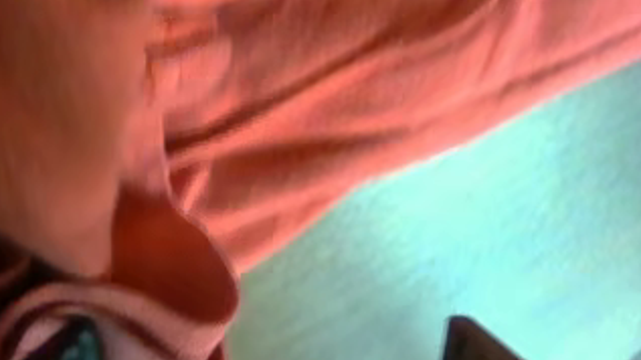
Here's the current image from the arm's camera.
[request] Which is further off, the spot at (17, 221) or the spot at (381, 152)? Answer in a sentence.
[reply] Depth comparison of the spot at (17, 221) and the spot at (381, 152): the farther is the spot at (381, 152).
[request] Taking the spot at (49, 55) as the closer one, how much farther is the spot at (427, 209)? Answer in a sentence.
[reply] The depth gap between the spot at (49, 55) and the farther spot at (427, 209) is 11.9 centimeters.
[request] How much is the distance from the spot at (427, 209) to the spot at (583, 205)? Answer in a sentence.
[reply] A straight line from the spot at (427, 209) to the spot at (583, 205) would be 8.4 centimeters long.
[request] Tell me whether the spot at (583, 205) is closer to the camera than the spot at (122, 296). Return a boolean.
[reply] False
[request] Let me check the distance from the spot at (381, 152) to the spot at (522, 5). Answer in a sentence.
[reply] Measured point to point, the spot at (381, 152) and the spot at (522, 5) are 4.9 centimeters apart.
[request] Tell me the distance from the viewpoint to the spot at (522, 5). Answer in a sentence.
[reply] In camera coordinates, the spot at (522, 5) has a depth of 15.7 centimeters.
